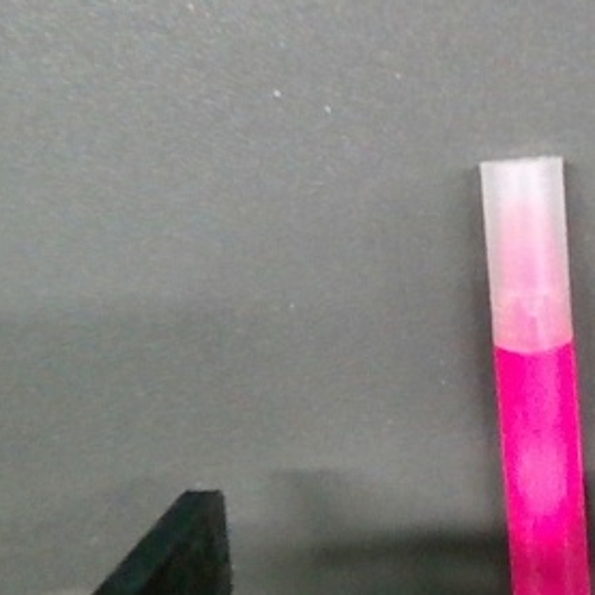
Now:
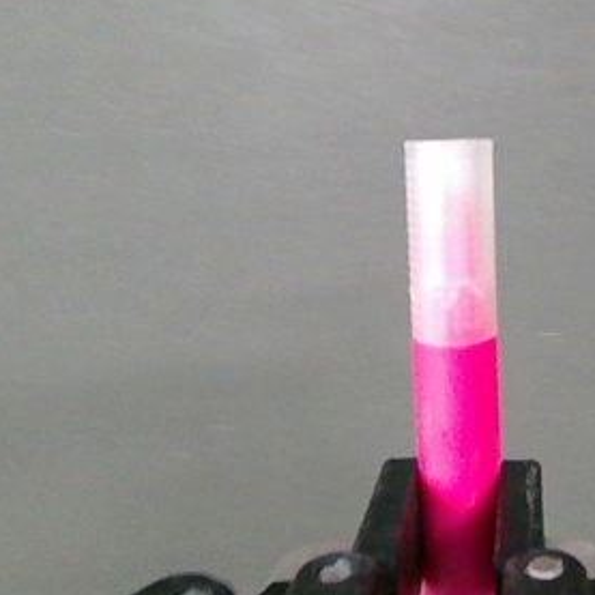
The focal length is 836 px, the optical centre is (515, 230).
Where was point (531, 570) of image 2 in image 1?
on the gripper
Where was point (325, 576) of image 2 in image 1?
on the gripper
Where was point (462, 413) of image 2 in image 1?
moved
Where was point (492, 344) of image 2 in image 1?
moved
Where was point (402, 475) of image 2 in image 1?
on the gripper
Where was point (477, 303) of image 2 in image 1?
moved
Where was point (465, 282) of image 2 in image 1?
moved
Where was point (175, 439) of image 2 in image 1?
out of view
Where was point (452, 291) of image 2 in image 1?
moved
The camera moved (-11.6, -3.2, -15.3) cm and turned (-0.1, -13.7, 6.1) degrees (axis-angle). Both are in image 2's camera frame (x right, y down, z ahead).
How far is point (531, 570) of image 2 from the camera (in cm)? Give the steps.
Match in image 1: it moves with the camera, so can't triangulate
Depth by eye ≈ 11.8 cm
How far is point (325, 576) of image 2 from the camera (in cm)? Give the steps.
Match in image 1: it moves with the camera, so can't triangulate
Depth by eye ≈ 11.7 cm
